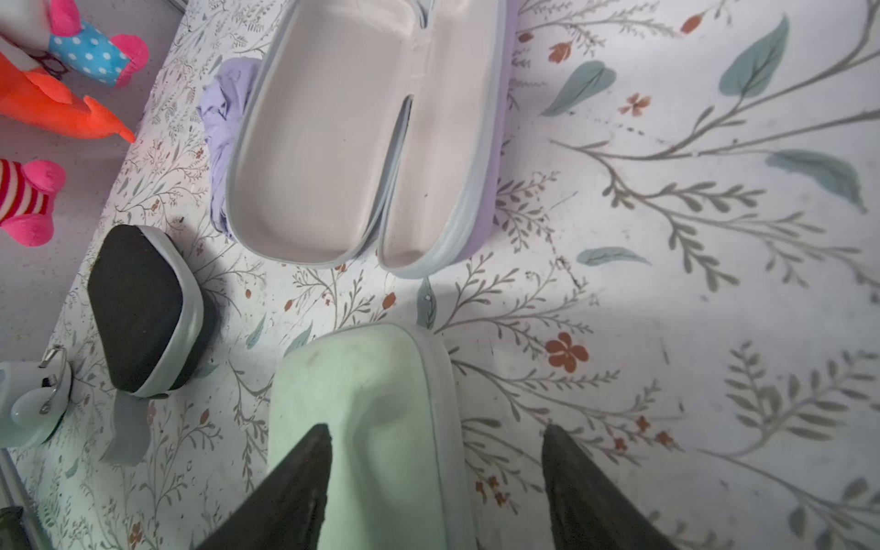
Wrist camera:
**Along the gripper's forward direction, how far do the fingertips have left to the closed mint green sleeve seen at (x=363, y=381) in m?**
0.020 metres from the fingertips.

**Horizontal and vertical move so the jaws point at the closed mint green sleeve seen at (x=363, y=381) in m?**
0.027 metres to the left and 0.004 metres up, roughly.

